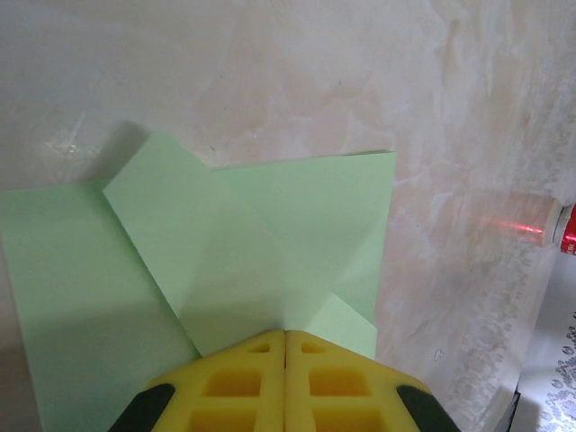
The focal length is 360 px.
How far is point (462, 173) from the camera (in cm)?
16.0
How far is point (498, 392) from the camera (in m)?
0.425
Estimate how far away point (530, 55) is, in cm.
19.2
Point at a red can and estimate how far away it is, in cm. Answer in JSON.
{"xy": [564, 234], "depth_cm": 42.5}
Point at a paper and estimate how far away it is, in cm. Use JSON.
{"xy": [103, 332], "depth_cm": 6.0}
